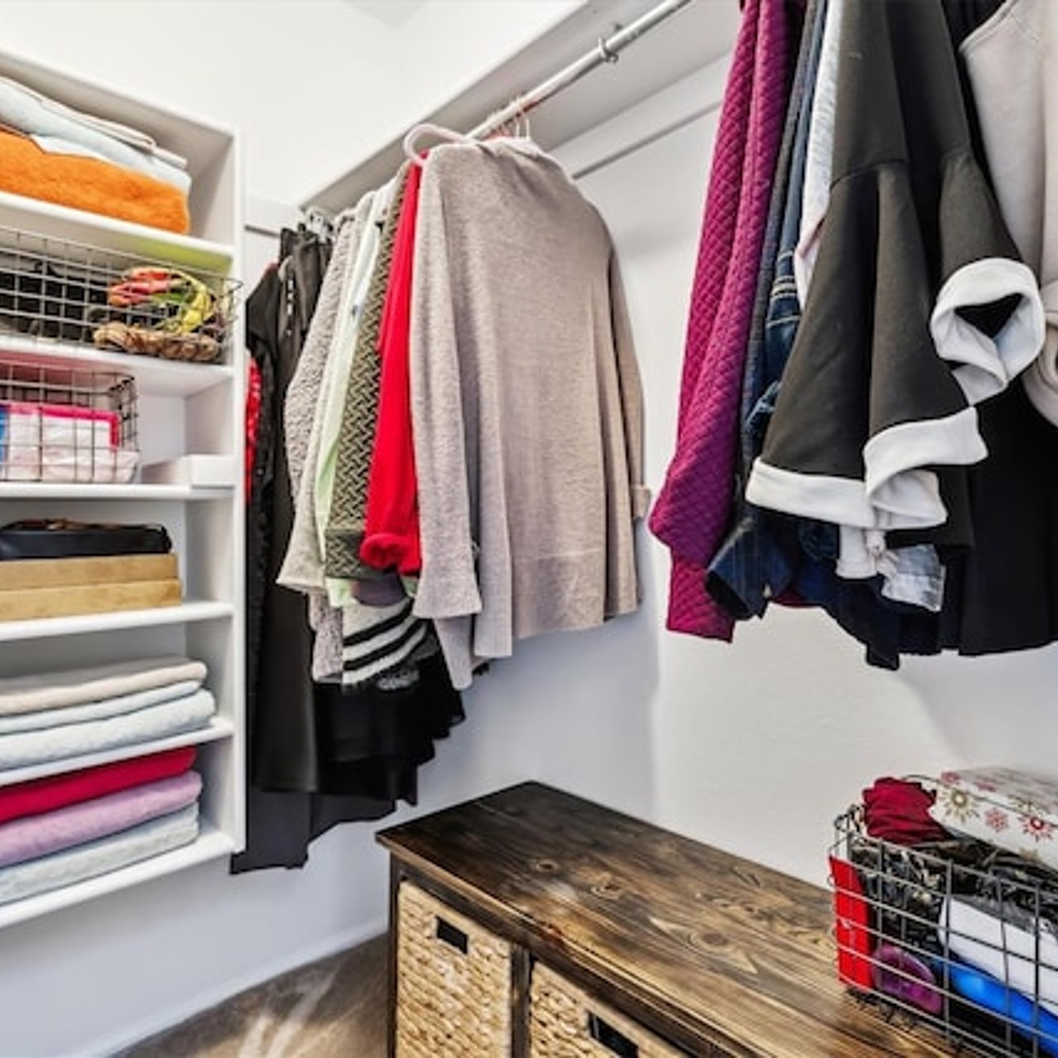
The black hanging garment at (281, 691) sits 151.3 centimeters from the camera.
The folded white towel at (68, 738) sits 129.6 centimeters from the camera.
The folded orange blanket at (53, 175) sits 128.9 centimeters from the camera.
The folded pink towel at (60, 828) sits 131.7 centimeters from the camera.
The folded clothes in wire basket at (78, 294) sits 139.5 centimeters from the camera.
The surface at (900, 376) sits 68.2 centimeters from the camera.
